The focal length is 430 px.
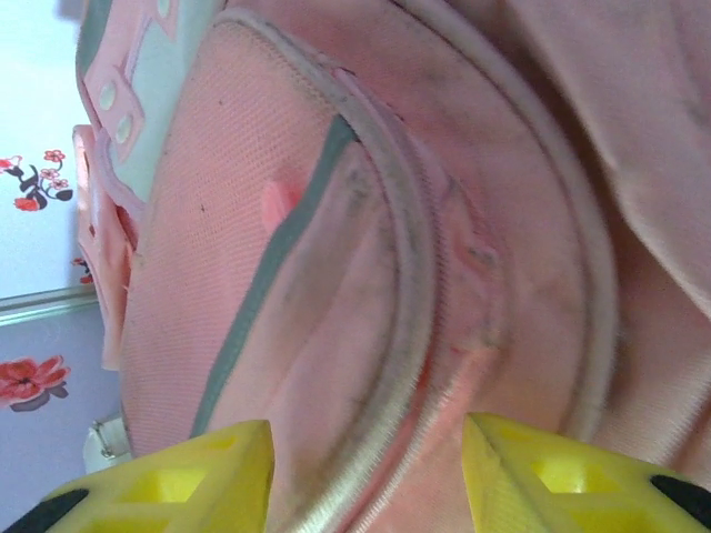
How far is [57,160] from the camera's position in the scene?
1.606 ft

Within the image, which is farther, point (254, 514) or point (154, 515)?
point (254, 514)

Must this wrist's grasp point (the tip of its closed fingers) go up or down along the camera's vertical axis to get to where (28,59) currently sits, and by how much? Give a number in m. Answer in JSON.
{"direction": "up", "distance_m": 0.221}

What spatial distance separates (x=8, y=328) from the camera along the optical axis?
68.9cm

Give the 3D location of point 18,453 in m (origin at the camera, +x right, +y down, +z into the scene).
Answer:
(-0.495, 0.271, 0.624)

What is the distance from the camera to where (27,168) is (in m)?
0.48

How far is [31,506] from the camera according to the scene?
0.60 m

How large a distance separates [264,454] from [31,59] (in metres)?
0.46

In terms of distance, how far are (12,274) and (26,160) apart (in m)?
0.26

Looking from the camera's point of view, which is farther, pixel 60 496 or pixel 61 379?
pixel 61 379

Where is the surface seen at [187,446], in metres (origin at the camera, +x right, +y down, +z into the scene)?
(-0.031, 0.032, 0.078)

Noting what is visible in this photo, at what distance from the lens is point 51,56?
38.5cm

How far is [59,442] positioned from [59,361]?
128mm

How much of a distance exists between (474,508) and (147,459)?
0.203ft

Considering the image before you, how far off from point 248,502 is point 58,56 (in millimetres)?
464

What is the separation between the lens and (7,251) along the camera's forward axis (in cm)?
58.8

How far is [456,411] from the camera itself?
0.10 m

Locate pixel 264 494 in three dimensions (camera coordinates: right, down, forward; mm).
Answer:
(-19, 46, 86)

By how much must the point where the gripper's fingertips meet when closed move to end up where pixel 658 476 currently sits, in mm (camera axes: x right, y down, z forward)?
(43, -5, -30)

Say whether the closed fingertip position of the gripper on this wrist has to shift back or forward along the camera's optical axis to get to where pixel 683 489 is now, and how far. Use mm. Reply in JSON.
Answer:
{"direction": "back", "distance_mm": 33}

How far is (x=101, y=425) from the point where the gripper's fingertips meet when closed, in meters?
0.54

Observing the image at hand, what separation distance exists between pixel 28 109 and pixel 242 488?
0.50m

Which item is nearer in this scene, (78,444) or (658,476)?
(658,476)

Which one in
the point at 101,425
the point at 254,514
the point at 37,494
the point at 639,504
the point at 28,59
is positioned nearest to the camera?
the point at 639,504

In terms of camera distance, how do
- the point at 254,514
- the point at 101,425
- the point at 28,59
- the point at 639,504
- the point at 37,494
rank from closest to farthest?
1. the point at 639,504
2. the point at 254,514
3. the point at 28,59
4. the point at 101,425
5. the point at 37,494

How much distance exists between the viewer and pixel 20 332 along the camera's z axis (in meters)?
0.69

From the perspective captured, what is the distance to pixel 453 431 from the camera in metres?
0.10
